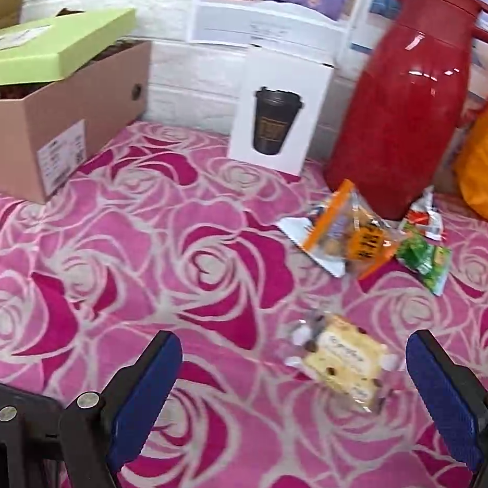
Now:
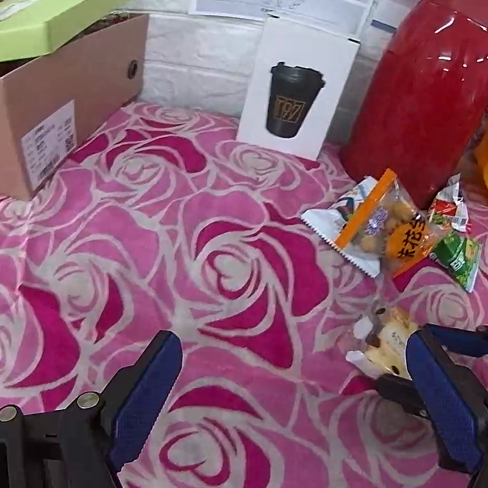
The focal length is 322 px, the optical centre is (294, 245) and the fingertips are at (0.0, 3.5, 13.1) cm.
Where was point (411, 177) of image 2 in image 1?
[388, 189]
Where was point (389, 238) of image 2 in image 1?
[349, 241]
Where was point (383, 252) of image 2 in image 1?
[345, 254]
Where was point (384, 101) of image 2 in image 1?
[361, 119]
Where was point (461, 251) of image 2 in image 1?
[428, 256]
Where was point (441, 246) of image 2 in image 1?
[408, 252]
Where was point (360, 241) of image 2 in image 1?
[324, 244]
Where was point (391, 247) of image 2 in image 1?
[351, 250]
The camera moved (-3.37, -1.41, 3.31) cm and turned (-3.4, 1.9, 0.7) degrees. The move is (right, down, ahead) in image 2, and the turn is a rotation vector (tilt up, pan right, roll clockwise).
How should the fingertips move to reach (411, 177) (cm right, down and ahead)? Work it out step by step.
Match in image 1: (388, 189)
Lens distortion: too large to triangulate
Estimated depth ≈ 33.4 cm
Right of the camera ≈ 12.9 cm
Down from the camera ≈ -7.5 cm
Offset = (right, down, depth) − fingertips = (12.9, -7.5, 33.4) − (0.0, 3.5, 13.1) = (12.9, -11.0, 20.3) cm
Between the fingers? no
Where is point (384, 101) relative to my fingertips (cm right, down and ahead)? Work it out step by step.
Match in image 1: (361, 119)
Lens distortion: too large to triangulate
Estimated depth ≈ 30.1 cm
Right of the camera ≈ 9.4 cm
Down from the camera ≈ -14.9 cm
Offset = (right, down, depth) − fingertips = (9.4, -14.9, 30.1) − (0.0, 3.5, 13.1) = (9.4, -18.4, 17.0) cm
Between the fingers? no
